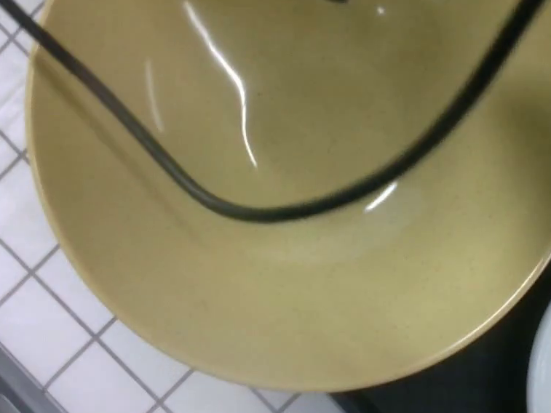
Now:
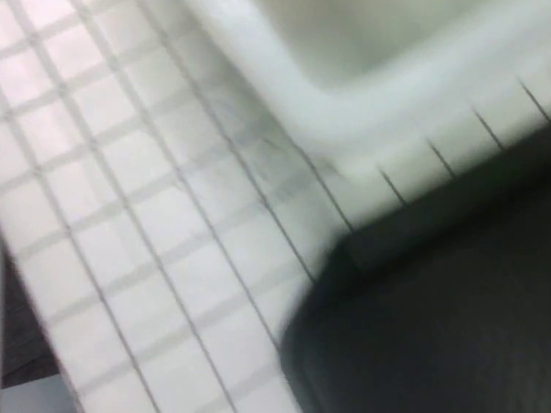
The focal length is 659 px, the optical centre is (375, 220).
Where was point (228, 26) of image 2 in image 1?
out of view
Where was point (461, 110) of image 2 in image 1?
out of view
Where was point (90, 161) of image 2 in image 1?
out of view
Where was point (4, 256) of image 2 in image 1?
out of view
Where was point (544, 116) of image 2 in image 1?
out of view
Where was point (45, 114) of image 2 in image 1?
out of view
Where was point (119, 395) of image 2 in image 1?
out of view
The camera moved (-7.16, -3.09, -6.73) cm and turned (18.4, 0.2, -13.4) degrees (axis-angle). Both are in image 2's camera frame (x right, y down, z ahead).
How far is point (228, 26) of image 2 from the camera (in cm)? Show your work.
Match in image 1: out of view, so can't triangulate
Estimated depth ~ 31.9 cm
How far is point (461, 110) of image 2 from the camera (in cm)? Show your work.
Match in image 1: out of view, so can't triangulate
Estimated depth ~ 46.2 cm
